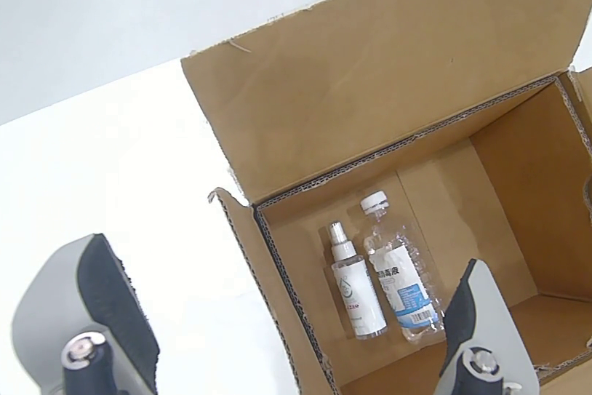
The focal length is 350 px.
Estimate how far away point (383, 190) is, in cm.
44.0
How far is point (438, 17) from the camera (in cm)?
21.4
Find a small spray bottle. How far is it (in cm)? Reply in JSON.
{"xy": [357, 288], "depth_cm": 39.9}
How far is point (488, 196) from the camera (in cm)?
44.2
